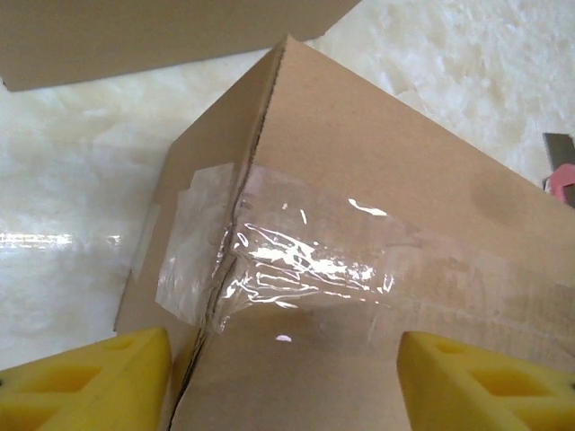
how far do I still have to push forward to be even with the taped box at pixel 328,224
25 mm.
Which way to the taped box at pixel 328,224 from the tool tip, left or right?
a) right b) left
a) right
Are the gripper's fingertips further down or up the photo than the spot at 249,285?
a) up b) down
b) down
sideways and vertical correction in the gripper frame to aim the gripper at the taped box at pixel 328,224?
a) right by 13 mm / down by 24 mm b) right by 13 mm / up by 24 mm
b) right by 13 mm / up by 24 mm
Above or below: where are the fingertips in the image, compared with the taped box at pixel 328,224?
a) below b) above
a) below
